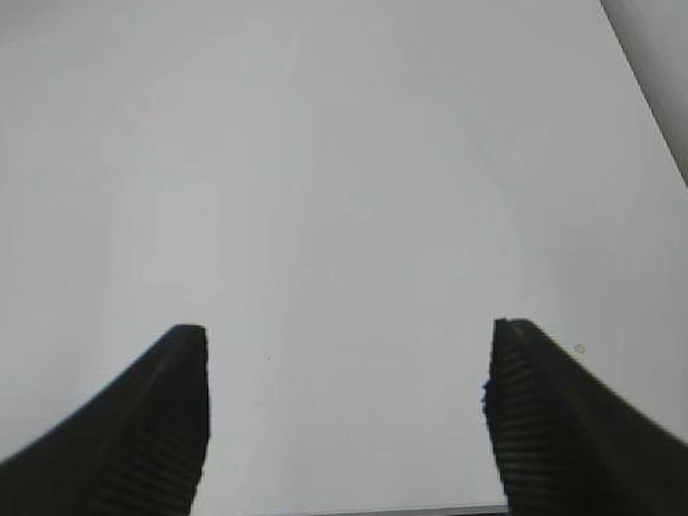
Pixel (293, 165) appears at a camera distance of 45.3 cm.
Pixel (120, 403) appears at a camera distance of 9.1 cm.
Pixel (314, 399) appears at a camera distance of 36.4 cm.
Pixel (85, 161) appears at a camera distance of 43.7 cm.
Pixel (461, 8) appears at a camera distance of 56.7 cm.
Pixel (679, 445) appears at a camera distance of 8.0 cm.
